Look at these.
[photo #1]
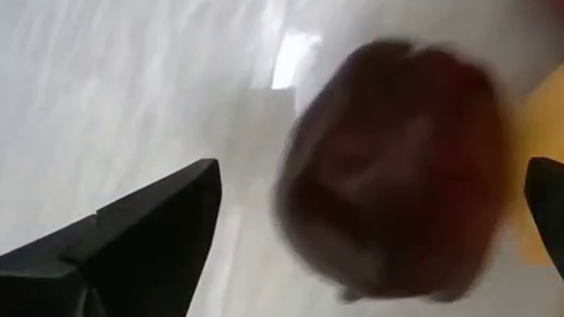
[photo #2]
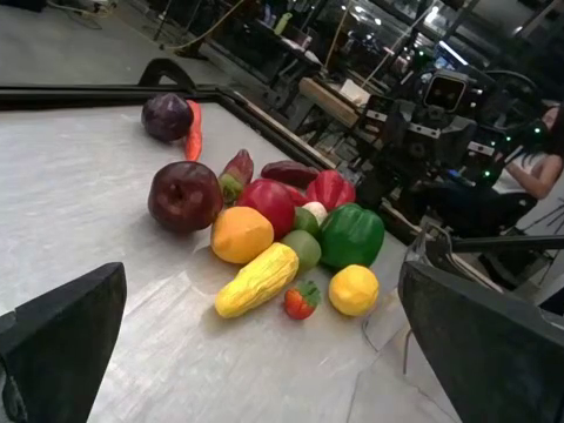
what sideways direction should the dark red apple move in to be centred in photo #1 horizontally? Left
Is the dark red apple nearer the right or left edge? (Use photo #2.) Left
